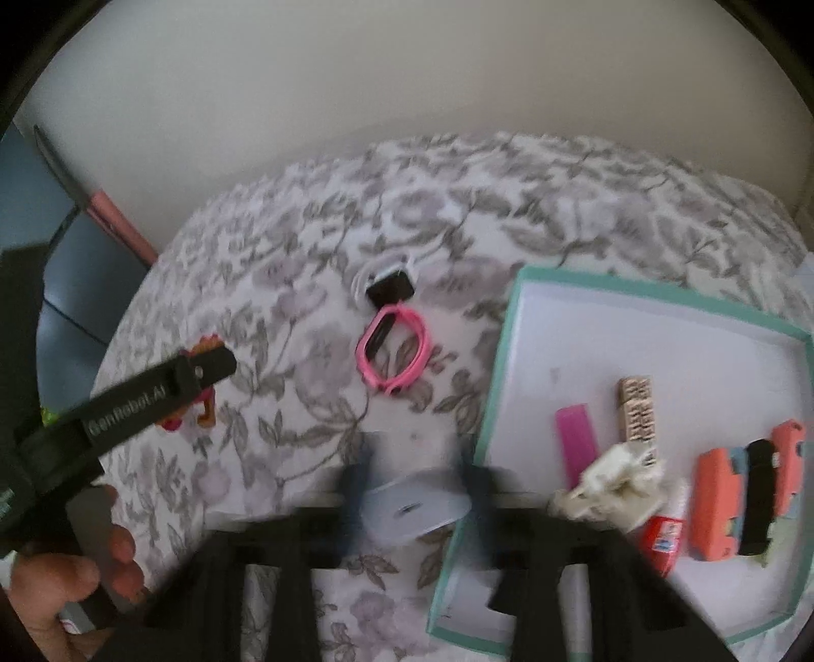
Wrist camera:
1. Quick check: the pink watch at x=391, y=313 wider than 9 cm? Answer yes or no.
No
2. Which one's nearer, the pink watch at x=391, y=313 or the pink bar at x=575, y=428?
pink bar
